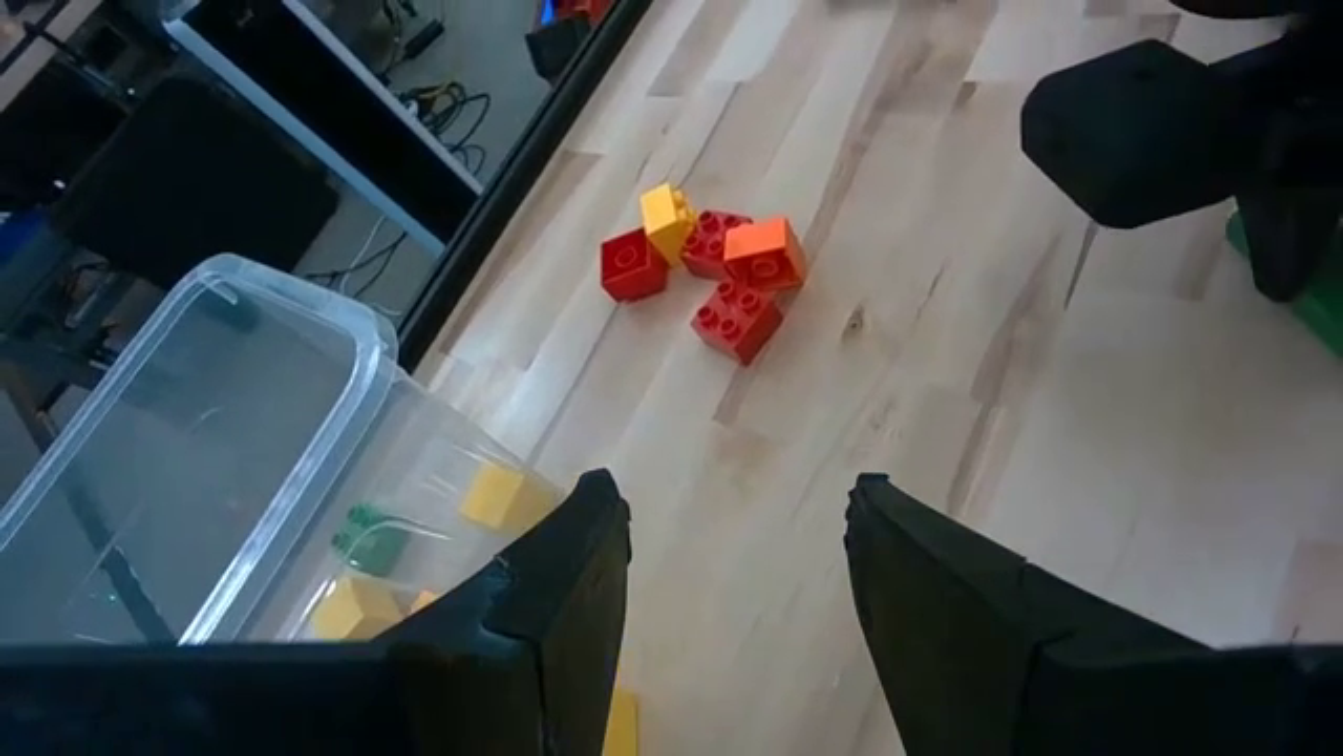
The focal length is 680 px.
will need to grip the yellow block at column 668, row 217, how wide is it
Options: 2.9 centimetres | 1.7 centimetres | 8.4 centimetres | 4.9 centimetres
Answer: 2.9 centimetres
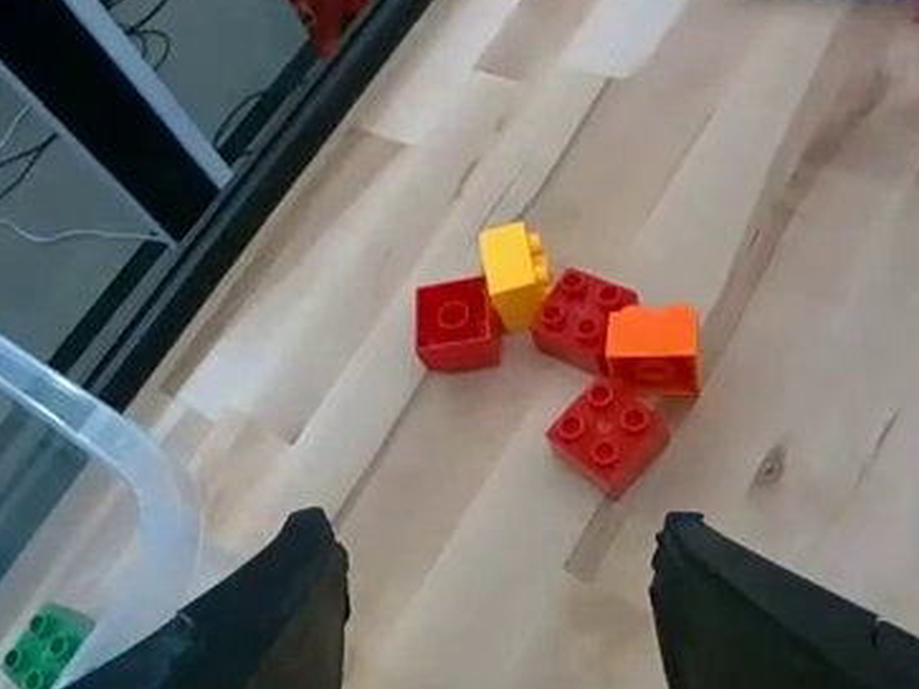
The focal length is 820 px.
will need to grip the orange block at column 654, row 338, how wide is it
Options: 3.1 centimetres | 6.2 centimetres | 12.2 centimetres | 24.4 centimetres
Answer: 3.1 centimetres
